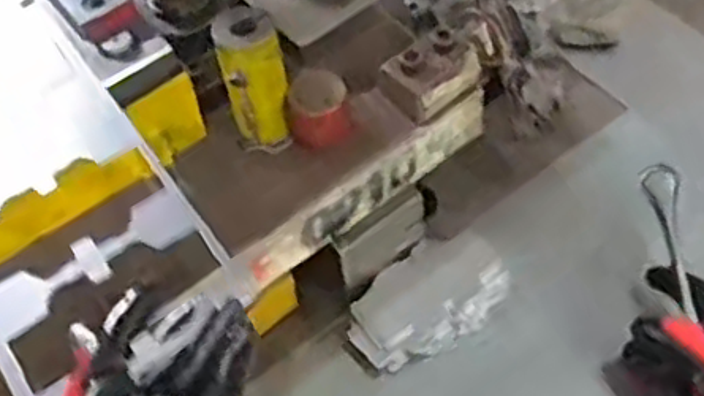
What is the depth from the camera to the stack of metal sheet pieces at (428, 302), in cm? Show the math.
Edges: (356, 353), (497, 252)
True span across the line of sight ≈ 12.6 cm
Span in pixels = √((497 − 356)² + (353 − 252)²) = 173 px
Focal length ≈ 900 px
Distance from the camera = focal length × true span ÷ span in pixels = 900 × 12.6 ÷ 173 = 65.5 cm
